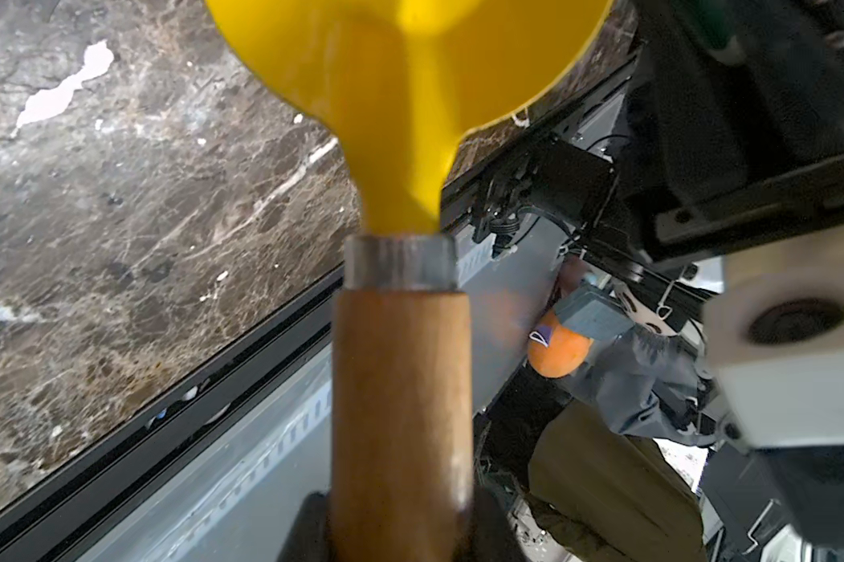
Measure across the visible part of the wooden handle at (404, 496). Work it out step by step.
Physical size ≈ 2.0 cm
Edges: (330, 496), (470, 496)
Size in the image = 470 − 330 = 140 px
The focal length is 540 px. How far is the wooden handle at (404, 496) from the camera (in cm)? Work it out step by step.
Distance from the camera = focal length × physical size / size in the image = 540 × 2.0 / 140 = 7.7 cm
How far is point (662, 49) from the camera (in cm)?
14.9
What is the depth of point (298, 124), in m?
0.233
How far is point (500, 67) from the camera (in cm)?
9.3
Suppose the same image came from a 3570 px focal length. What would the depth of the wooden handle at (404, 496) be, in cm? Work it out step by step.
Distance from the camera = focal length × physical size / size in the image = 3570 × 2.0 / 140 = 51.0 cm
